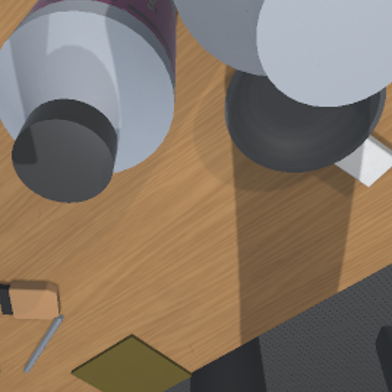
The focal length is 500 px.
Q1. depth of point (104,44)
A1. 6.4 inches

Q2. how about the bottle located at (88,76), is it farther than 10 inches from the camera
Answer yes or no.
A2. no

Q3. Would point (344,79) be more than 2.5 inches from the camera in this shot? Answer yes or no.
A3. yes

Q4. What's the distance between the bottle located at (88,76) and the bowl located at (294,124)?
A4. 6.4 inches

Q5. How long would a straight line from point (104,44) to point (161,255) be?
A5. 8.6 inches

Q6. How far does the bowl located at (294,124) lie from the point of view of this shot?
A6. 11.6 inches

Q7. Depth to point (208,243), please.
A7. 13.9 inches

